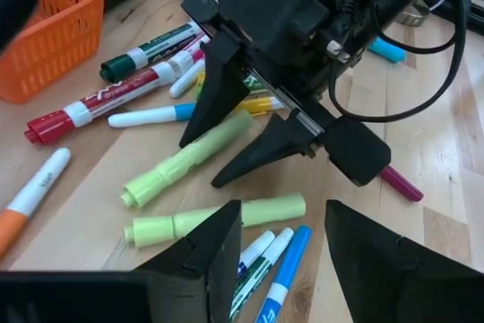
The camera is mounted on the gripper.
Estimate depth: the orange bin at (38, 45).
7.6 inches
In the image seen by the wrist camera, must the arm shift upward or downward to aim at the red marker at (106, 100)?
up
teleop check: sideways distance from claw to the red marker at (106, 100)?
left 4.9 inches
Measured only along the gripper's pointing direction, how far away from the fingertips is the red marker at (106, 100)?
4.8 inches
How far must I translate sideways so my jaws align with the orange bin at (38, 45)?
left 6.3 inches
wrist view, fingers at the orange bin at (38, 45), up or down?
up
